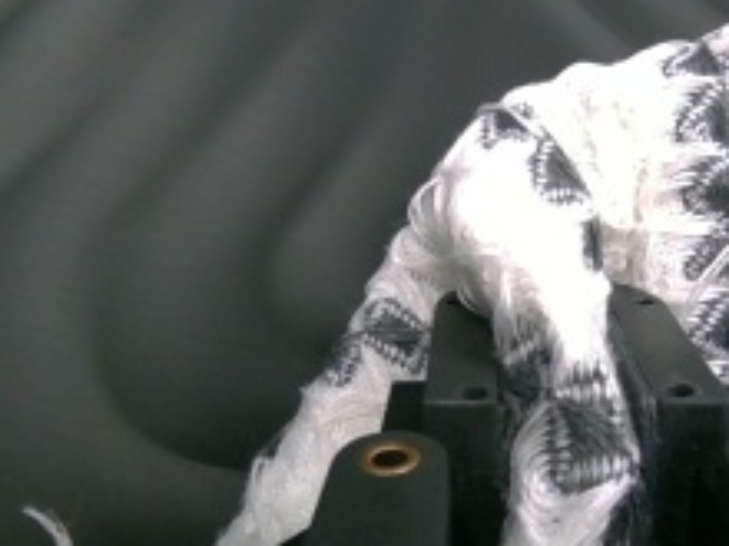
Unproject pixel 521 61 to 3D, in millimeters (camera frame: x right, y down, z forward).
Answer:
(46, -61, 205)

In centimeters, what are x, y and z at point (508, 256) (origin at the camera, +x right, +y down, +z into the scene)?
(1.8, -0.2, 8.8)

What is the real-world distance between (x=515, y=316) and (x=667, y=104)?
5.1 cm

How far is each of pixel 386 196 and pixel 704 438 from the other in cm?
14.1

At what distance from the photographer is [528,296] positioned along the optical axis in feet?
0.28

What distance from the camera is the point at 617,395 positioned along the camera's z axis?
0.257 feet

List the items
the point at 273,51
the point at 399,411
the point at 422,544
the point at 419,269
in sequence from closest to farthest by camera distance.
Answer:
the point at 422,544
the point at 399,411
the point at 419,269
the point at 273,51

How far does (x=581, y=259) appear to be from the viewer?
0.09 meters

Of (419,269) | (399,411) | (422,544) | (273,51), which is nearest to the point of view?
(422,544)

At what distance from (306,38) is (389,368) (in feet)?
0.42

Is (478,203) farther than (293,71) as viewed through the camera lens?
No

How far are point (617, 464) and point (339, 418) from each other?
1.79 inches

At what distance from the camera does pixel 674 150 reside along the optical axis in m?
0.11

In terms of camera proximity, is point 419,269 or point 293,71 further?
point 293,71

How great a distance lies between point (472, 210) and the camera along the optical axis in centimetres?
9.2

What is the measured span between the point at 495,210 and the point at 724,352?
3.9cm

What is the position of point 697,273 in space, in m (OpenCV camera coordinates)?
(0.050, 0.000, 0.102)

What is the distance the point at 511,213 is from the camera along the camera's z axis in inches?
3.59

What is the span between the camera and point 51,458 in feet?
0.65

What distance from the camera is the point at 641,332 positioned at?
0.277 feet

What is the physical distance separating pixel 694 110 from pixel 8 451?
182 mm

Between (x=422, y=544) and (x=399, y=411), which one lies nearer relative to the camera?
(x=422, y=544)

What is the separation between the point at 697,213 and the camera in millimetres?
105
